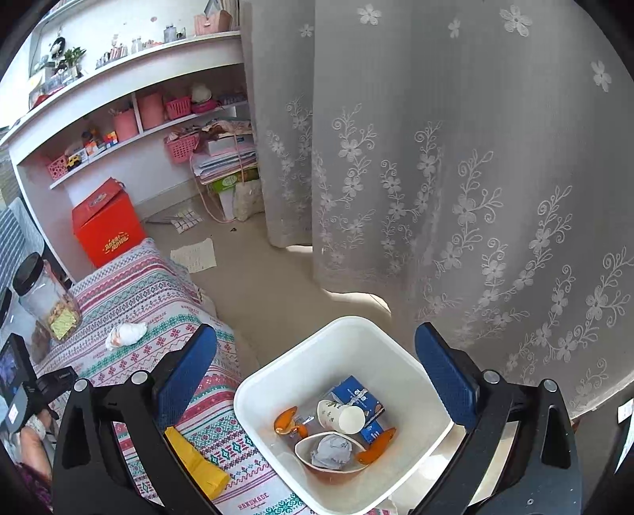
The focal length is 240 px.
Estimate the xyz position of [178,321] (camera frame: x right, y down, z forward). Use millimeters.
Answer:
(-226, 102, 341)

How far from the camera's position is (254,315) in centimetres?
66.1

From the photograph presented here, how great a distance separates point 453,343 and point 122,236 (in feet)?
3.52

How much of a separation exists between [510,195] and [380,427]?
0.45 m

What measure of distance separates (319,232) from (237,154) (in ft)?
1.65

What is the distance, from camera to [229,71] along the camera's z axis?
0.78 metres

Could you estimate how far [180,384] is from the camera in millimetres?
71

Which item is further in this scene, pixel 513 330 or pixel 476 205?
pixel 513 330

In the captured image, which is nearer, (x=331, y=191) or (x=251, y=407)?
(x=251, y=407)

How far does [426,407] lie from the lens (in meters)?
0.27

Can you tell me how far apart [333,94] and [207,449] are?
548 millimetres

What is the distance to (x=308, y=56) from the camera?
0.41 m

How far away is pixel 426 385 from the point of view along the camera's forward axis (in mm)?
260

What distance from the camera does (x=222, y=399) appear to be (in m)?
0.27

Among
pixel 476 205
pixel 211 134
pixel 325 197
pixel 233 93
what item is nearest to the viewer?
pixel 476 205

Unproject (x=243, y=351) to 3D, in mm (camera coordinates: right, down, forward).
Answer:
(-191, 236, 575)

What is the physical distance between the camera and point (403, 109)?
1.067 feet

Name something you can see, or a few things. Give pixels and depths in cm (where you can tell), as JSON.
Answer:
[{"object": "lace curtain", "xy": [456, 158]}, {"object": "red box", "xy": [107, 225]}, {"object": "blue box", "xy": [357, 394], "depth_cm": 41.7}, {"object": "yellow wrapper", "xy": [196, 464]}, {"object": "paper cup", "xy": [341, 416], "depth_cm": 34.8}, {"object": "white trash bin", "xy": [277, 380], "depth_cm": 31.9}]
